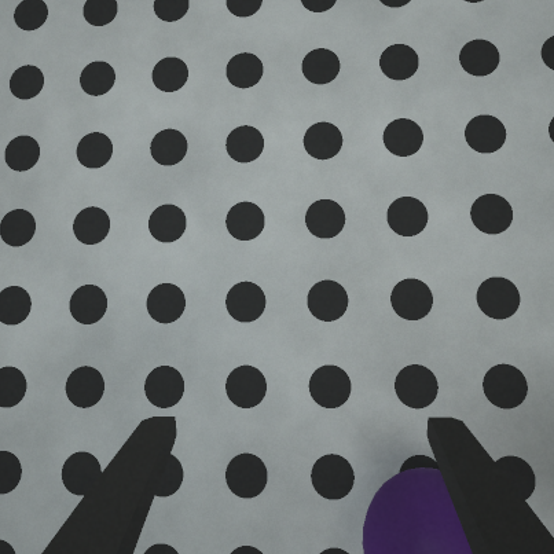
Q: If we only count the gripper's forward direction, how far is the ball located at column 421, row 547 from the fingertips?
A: 2.0 inches
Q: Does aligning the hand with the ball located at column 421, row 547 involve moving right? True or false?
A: true
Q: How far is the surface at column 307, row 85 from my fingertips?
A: 7.5 inches
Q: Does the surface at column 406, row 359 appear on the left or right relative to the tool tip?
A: right
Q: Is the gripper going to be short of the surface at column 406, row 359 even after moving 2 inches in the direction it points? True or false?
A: true
